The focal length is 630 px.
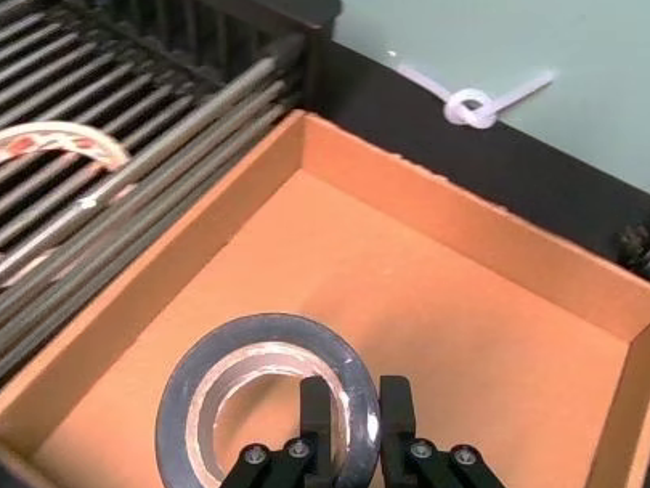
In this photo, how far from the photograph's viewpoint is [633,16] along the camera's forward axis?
0.969ft

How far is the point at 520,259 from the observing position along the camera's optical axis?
29.9cm

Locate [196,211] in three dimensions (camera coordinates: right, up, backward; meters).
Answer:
(-0.055, 0.014, -0.272)

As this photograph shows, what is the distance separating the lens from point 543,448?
0.860 ft

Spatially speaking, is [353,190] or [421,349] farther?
[353,190]

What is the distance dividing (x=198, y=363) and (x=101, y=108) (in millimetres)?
214

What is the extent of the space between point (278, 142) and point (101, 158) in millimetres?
92

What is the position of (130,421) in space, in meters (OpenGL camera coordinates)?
(-0.077, -0.070, -0.256)

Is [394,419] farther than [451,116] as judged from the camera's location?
No

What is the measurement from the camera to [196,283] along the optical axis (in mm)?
297

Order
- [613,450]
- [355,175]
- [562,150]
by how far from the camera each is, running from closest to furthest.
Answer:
1. [613,450]
2. [355,175]
3. [562,150]

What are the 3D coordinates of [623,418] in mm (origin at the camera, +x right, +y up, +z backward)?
(119, -69, -253)

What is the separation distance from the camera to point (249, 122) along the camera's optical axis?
297mm

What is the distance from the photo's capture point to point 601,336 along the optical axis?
0.972 ft

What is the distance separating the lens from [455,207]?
11.87 inches

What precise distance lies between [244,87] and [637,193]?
232 millimetres

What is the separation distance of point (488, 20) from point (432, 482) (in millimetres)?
271

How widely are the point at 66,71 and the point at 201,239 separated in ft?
0.552

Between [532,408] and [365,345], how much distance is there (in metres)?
0.076

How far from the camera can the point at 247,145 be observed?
306mm

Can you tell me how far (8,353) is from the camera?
0.753 ft

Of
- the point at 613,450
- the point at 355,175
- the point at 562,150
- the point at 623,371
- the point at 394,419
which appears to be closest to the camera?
the point at 394,419
